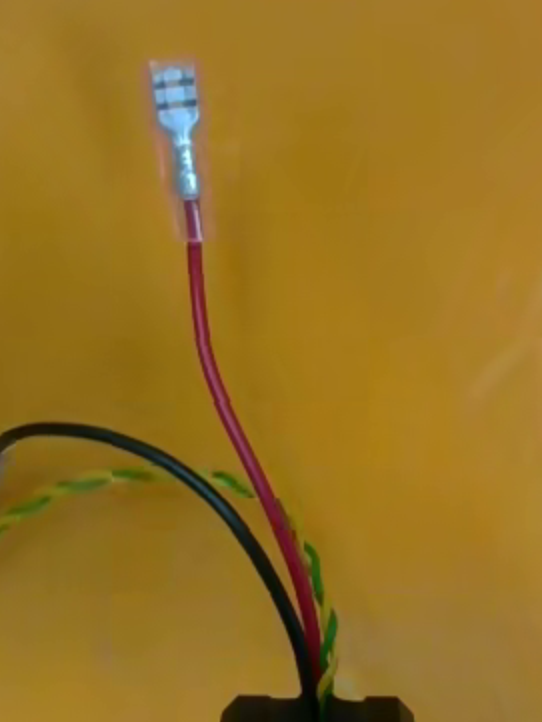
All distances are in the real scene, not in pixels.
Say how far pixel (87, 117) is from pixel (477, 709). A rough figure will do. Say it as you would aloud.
twelve centimetres
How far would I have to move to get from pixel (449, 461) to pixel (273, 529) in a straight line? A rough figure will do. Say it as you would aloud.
three centimetres
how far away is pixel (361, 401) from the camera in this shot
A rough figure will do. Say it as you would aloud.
thirteen centimetres
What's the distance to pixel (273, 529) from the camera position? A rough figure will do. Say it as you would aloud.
fourteen centimetres
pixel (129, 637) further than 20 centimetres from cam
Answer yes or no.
no
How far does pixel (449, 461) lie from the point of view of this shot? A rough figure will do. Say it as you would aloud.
thirteen centimetres
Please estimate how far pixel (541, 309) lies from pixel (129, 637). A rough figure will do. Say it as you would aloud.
nine centimetres
